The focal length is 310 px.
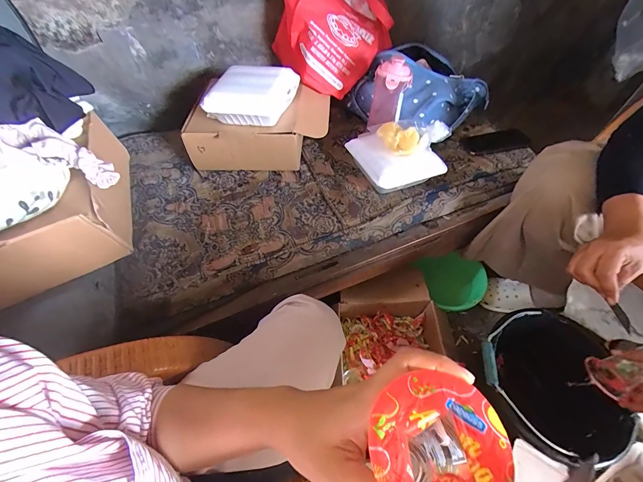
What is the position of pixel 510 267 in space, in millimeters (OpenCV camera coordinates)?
(490, 68, 799)

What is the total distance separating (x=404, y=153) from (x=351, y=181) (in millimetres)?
137

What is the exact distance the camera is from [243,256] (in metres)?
0.615

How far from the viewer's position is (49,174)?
0.379 metres

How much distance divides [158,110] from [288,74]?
41.1 cm

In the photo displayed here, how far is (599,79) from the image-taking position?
133.5 cm

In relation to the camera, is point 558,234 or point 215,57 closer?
point 558,234

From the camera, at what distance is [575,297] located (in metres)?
0.937

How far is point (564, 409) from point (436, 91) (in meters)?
0.779

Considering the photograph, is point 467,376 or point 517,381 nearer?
point 467,376

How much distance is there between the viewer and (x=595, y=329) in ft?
2.971

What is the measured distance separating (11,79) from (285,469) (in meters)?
0.559

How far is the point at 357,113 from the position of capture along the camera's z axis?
0.884 meters

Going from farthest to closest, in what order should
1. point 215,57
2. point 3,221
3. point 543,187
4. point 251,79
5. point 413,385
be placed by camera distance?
point 215,57 → point 251,79 → point 543,187 → point 3,221 → point 413,385

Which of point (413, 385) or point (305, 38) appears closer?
point (413, 385)

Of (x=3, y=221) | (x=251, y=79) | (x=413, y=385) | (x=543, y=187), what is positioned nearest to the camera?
(x=413, y=385)

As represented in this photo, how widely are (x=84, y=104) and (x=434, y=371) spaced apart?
622 millimetres

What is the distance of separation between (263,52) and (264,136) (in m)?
0.365

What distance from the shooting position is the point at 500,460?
0.511 feet

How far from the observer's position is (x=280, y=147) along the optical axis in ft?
2.293

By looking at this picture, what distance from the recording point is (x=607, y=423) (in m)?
0.603

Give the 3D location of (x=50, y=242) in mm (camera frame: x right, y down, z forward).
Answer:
(-336, 2, 383)

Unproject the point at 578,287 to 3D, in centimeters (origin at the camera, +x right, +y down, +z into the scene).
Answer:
(77.9, 14.1, 93.5)
